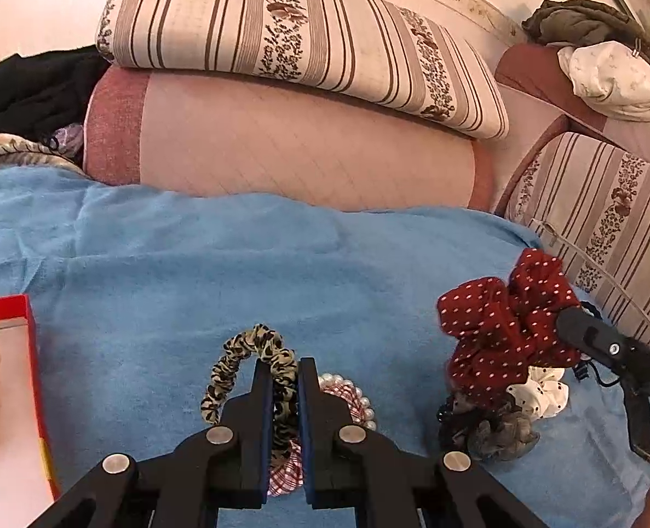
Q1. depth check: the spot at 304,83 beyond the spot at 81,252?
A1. Yes.

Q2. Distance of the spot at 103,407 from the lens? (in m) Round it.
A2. Approximately 0.16 m.

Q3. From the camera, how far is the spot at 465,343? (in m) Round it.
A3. Approximately 0.18 m.

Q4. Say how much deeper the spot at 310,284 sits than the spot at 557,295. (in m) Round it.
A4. Approximately 0.18 m.

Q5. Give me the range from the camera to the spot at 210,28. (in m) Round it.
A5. Approximately 0.34 m.

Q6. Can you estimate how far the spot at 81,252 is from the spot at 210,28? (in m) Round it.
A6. Approximately 0.32 m.

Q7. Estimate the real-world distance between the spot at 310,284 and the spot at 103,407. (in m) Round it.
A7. Approximately 0.21 m.

